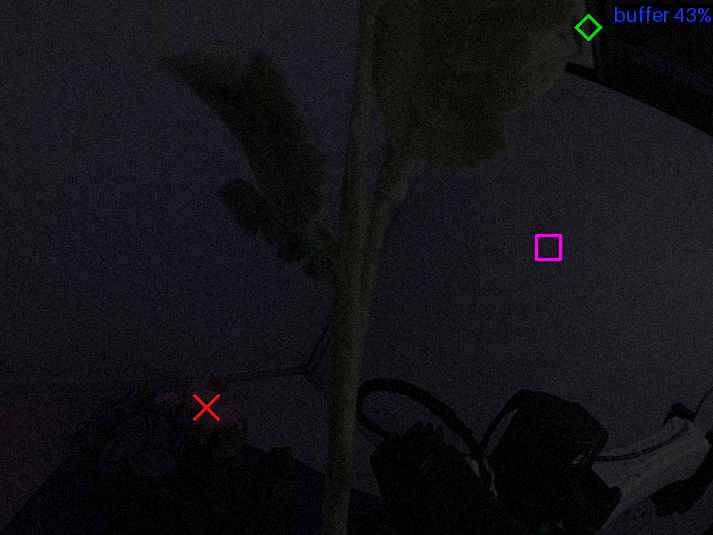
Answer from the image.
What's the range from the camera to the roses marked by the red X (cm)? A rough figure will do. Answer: Depth: 51 centimetres.
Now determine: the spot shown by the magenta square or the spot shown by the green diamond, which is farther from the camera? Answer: The spot shown by the green diamond is the farther one.
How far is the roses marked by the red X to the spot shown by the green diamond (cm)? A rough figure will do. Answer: The distance is about 298 centimetres.
